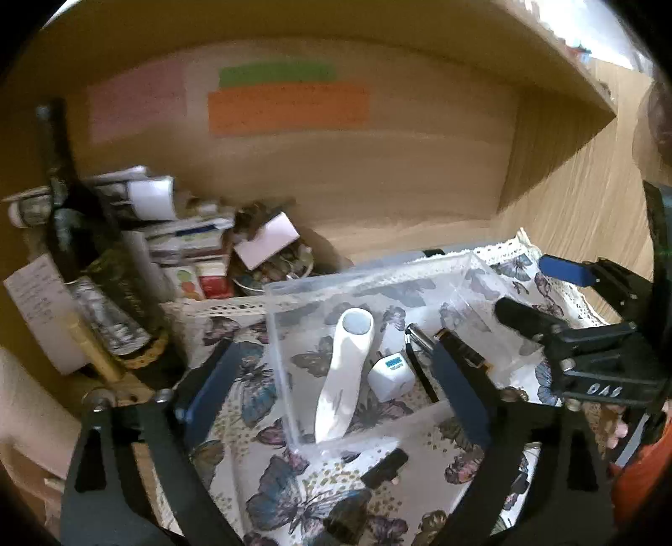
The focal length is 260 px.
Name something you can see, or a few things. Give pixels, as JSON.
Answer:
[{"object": "clear box", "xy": [294, 290]}]

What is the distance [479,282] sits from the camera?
29.2cm

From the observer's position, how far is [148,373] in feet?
0.63

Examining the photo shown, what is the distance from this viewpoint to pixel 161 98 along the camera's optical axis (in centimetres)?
20.5

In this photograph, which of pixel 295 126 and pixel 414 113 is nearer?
pixel 295 126

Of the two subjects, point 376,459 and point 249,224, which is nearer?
point 376,459

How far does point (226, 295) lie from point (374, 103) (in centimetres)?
30.8

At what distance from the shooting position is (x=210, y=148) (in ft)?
0.88

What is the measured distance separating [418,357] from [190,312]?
25.5 centimetres

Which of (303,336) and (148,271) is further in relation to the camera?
(303,336)

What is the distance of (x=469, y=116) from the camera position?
33.1 centimetres

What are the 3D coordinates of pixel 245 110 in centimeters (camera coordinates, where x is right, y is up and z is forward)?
(-11.0, 19.5, 25.5)

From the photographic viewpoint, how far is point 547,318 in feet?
0.36

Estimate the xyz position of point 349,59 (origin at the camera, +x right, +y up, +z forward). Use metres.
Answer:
(0.016, 0.269, 0.246)

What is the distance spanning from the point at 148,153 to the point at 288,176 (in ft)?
0.65

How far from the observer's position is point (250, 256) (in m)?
0.29

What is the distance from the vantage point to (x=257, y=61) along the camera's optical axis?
0.22m

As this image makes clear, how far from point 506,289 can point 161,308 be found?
37.9cm
